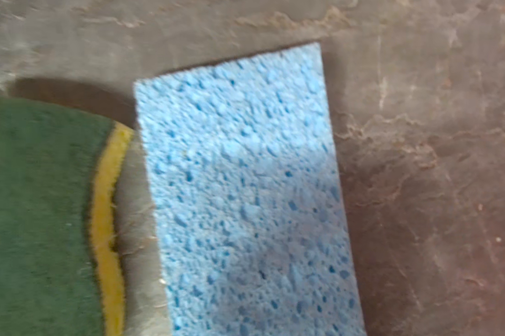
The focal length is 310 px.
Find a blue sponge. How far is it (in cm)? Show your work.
Position in the image: (235, 123)
Edge pixels: (158, 236), (342, 206)
Size in the image = sqrt((342 - 158)^2 + (236 - 206)^2) = 186 px
True size ≈ 7.2 cm
Depth = focal length * true size / size in the image = 310 * 7.2 / 186 = 12.0 cm
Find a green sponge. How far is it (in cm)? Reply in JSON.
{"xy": [25, 298], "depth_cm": 11.4}
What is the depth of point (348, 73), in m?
0.131
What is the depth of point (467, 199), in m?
0.128
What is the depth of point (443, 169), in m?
0.128
